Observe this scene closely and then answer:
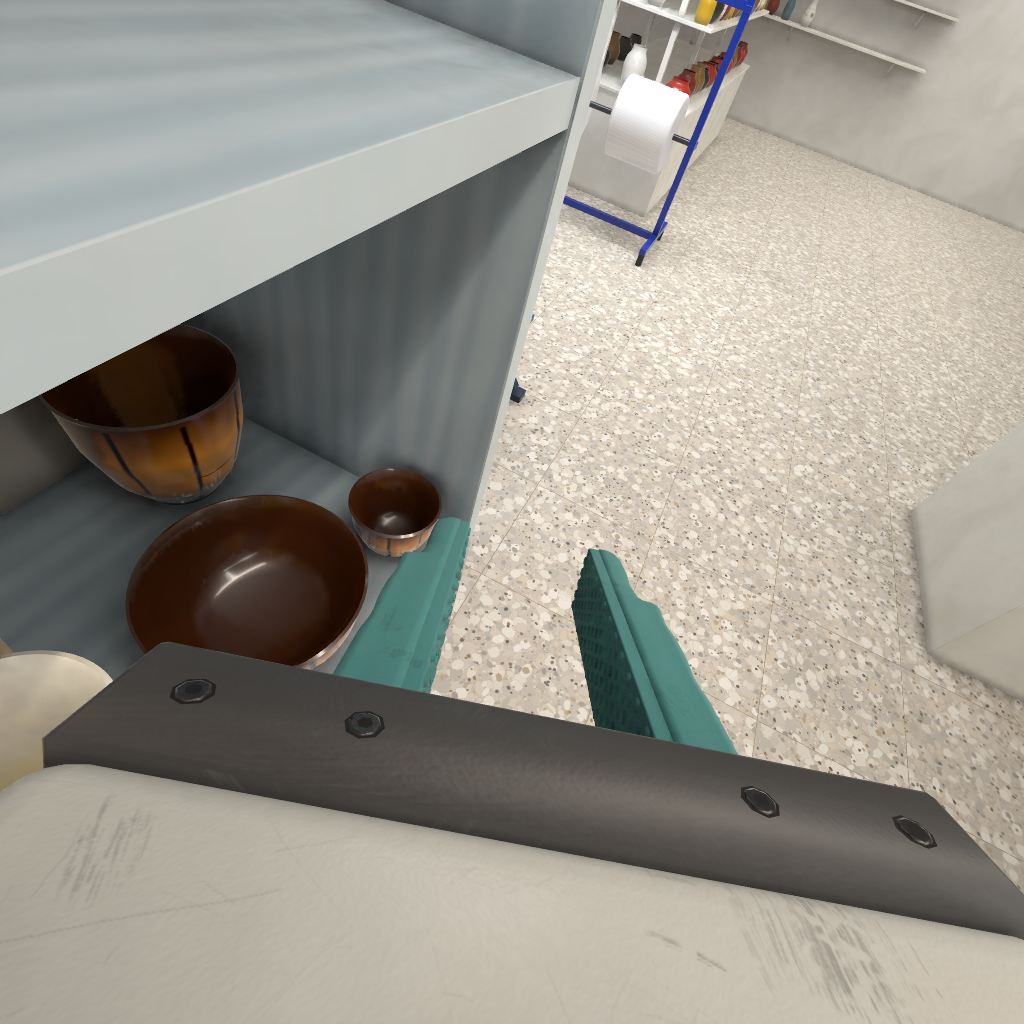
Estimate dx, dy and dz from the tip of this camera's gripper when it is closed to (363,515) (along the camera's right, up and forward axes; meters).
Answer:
(-0.147, 0.015, 0.328)

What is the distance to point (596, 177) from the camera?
3.519m

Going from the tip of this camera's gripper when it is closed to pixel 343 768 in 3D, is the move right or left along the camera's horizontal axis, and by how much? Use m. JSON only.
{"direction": "left", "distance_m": 0.022}

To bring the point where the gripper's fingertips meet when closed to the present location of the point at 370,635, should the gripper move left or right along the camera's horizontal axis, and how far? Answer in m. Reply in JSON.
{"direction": "left", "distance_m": 0.031}

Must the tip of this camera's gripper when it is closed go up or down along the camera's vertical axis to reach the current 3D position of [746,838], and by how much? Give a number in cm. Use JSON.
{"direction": "down", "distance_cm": 1.9}

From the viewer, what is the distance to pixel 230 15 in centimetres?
20.4

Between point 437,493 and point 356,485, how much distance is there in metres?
0.075

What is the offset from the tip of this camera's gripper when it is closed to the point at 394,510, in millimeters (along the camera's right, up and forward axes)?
(-124, 20, 357)

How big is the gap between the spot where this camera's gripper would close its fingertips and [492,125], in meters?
0.173

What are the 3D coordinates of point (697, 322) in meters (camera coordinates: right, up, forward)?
(0.972, 0.993, 2.775)

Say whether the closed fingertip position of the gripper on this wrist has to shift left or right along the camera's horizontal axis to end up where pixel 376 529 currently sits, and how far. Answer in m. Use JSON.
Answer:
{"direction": "left", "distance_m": 0.140}

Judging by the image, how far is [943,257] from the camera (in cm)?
449.4

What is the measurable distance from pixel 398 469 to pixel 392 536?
0.081 meters

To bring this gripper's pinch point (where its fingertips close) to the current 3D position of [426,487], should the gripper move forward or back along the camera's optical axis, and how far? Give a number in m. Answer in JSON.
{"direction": "forward", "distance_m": 0.332}

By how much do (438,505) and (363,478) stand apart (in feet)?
0.247

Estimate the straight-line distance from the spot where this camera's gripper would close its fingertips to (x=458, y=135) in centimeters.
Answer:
15.5

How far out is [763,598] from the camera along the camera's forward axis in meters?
1.687

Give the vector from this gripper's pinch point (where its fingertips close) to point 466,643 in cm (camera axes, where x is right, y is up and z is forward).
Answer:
(-12.1, -32.2, 118.8)

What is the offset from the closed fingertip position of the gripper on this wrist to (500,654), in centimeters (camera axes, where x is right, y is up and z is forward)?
(-3.3, -35.1, 118.9)

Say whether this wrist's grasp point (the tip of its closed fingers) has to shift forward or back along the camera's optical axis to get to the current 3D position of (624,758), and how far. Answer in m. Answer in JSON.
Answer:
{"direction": "back", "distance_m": 0.116}
